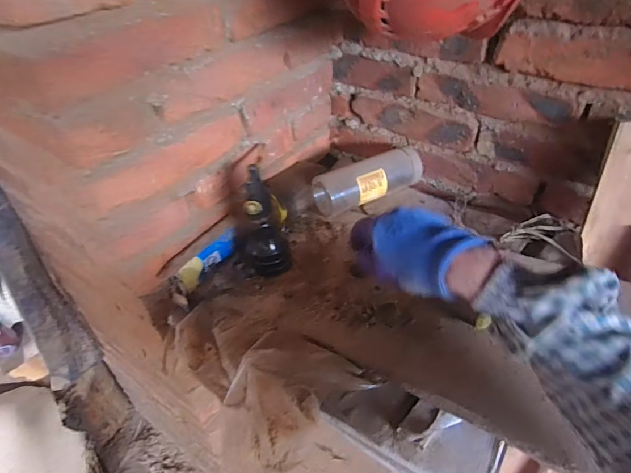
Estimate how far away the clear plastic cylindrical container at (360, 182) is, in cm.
72.9
